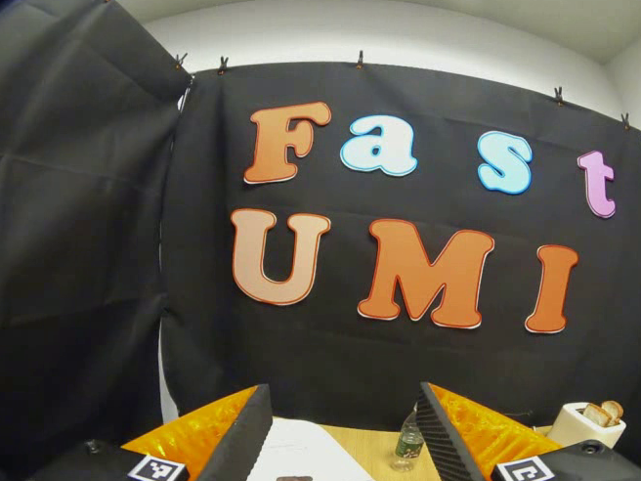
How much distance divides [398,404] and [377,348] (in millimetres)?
216

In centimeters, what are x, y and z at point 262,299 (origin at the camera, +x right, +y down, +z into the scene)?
(-17.9, 20.2, 92.3)

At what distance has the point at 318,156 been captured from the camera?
94.2cm

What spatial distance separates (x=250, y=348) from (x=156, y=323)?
0.38m

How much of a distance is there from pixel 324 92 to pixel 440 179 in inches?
20.55

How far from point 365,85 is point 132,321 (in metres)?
1.17

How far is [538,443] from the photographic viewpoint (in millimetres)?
61

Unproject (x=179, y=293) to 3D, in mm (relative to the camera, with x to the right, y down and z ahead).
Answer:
(-500, 204, 1006)

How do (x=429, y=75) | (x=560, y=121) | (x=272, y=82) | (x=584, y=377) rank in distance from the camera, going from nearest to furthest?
1. (x=584, y=377)
2. (x=560, y=121)
3. (x=429, y=75)
4. (x=272, y=82)

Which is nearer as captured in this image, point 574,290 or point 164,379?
point 574,290

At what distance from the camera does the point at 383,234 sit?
0.85 m

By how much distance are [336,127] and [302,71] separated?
0.32 metres

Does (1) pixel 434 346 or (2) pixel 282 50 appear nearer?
(1) pixel 434 346

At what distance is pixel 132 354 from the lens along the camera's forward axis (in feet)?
2.73

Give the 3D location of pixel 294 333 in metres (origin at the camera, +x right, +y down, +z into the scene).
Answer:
(-0.080, 0.314, 0.890)

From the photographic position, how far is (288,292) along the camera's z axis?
90.4 cm

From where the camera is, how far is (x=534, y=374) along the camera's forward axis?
679mm

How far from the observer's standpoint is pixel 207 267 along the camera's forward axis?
39.79 inches

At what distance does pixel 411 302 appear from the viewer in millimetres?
808

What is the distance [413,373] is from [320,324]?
318 millimetres

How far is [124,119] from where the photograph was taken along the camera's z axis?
76.4cm

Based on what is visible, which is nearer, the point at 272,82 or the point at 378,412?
the point at 378,412

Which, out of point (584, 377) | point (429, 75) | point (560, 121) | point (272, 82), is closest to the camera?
point (584, 377)
